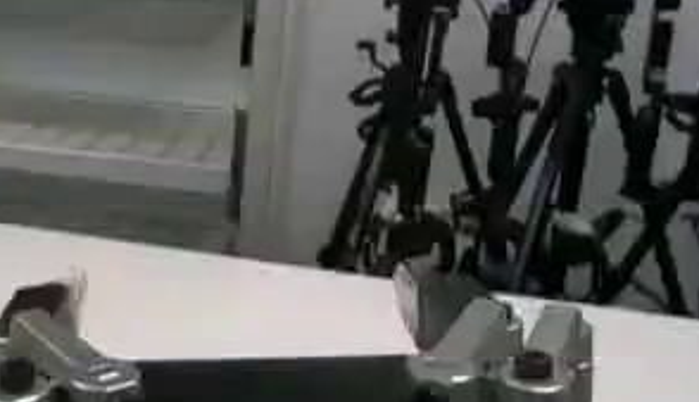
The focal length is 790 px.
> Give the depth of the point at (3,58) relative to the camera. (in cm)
It's about 147.5 cm away.
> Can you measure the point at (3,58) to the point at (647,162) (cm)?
Looks like 119.6 cm.
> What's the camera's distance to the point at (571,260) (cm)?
Around 134.6 cm.
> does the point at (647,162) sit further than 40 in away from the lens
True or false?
true
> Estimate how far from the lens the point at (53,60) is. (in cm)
Looks like 147.7 cm.
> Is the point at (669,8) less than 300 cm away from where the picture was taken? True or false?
true
